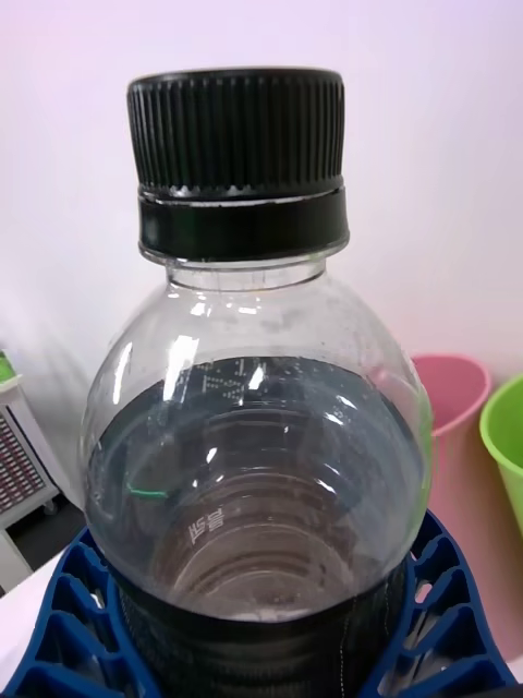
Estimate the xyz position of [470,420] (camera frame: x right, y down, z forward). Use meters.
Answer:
(0.144, 0.046, 0.289)

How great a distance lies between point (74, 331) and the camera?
3.284 ft

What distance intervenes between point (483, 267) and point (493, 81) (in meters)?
0.132

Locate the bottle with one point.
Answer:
(257,437)

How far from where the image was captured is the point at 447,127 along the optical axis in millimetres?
321

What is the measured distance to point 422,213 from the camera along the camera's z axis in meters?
0.363

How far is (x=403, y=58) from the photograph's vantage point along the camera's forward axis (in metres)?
0.320

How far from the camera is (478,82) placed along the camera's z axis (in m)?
0.296

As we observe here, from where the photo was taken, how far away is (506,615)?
32.1cm

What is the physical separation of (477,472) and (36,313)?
115.5 centimetres

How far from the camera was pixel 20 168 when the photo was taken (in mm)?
810

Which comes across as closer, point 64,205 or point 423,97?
point 423,97

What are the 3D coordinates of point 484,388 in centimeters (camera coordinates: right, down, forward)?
(17.7, 2.8, 33.2)

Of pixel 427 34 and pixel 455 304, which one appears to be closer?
pixel 427 34

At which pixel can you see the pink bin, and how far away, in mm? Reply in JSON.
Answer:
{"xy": [451, 399], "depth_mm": 395}

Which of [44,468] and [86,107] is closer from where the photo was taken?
[86,107]

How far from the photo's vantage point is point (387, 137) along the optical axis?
0.355 meters

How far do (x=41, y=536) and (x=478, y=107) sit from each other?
7.045 ft

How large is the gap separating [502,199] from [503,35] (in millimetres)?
103
